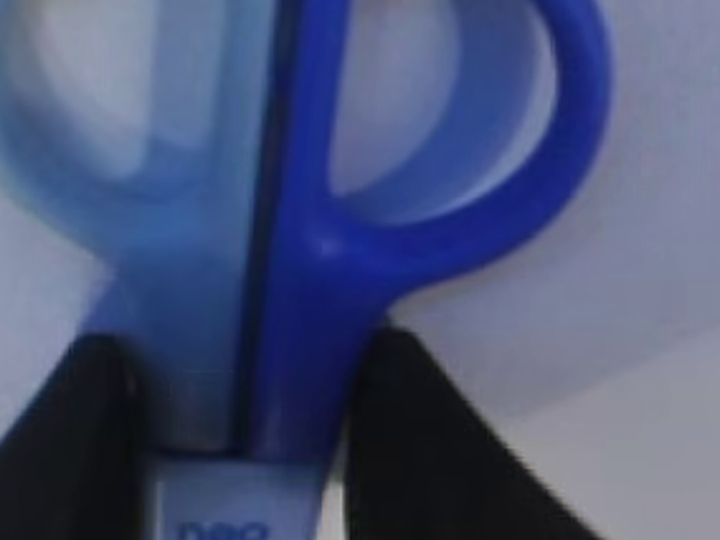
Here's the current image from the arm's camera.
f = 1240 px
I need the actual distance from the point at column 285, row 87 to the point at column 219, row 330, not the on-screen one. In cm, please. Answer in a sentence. The distance separating the point at column 285, row 87 and the point at column 219, row 330 is roughly 2.3 cm.
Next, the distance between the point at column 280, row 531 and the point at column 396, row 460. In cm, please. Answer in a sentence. In the real scene, the point at column 280, row 531 and the point at column 396, row 460 are separated by 2.8 cm, point to point.
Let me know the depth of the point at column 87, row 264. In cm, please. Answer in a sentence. The distance from the camera to the point at column 87, row 264 is 11.3 cm.
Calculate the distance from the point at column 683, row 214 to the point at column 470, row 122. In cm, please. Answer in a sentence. A straight line from the point at column 683, row 214 to the point at column 470, row 122 would be 2.3 cm long.
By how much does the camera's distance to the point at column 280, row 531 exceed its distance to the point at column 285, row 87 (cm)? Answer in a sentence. The additional distance from the camera to the point at column 280, row 531, beyond the point at column 285, row 87, is 2.2 cm.
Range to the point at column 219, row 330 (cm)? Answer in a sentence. In this image, the depth of the point at column 219, row 330 is roughly 11.0 cm.
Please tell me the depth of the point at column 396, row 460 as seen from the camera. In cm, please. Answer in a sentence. The point at column 396, row 460 has a depth from the camera of 9.9 cm.
